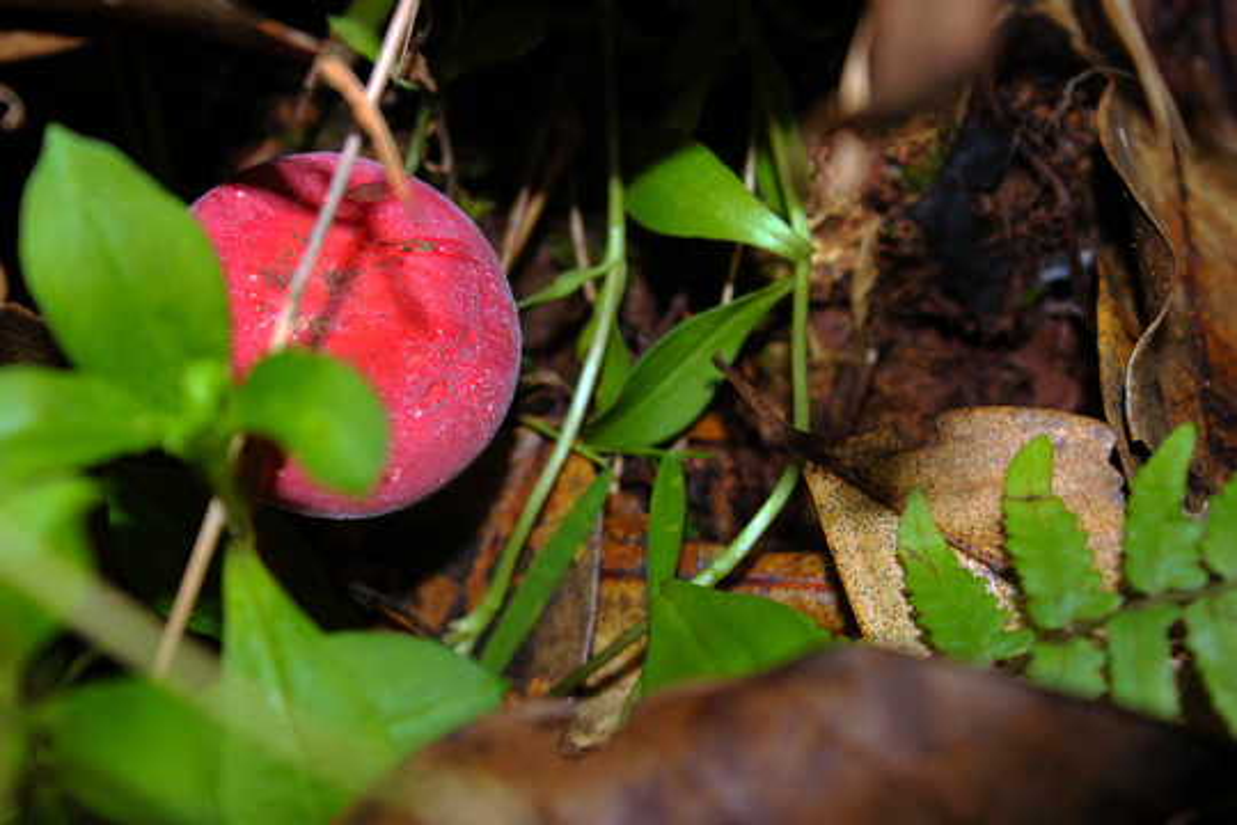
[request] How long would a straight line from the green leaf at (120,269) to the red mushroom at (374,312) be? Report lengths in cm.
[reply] 3.9 centimetres
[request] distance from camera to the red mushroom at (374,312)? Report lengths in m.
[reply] 0.171 metres
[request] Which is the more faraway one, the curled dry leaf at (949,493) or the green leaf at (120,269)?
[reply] The curled dry leaf
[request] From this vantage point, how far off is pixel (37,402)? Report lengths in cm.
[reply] 12.7 centimetres
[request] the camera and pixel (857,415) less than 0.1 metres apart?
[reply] No
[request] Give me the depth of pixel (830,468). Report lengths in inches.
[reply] 7.7 inches
